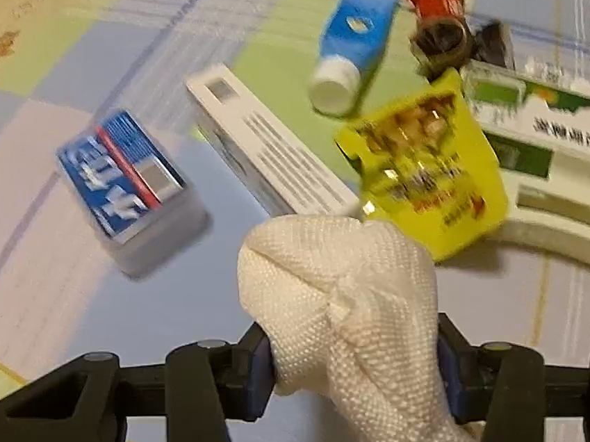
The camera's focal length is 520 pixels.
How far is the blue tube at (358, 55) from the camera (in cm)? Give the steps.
Actual size ≈ 4.2 cm
Edges: (319, 44), (380, 62)
Size in the image = √((380 - 319)² + (62 - 44)²) = 64 px
Depth = focal length × actual size / size in the image = 520 × 4.2 / 64 = 34.1 cm
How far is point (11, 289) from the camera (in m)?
0.243
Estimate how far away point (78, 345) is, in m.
0.229
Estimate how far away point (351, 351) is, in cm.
12.1
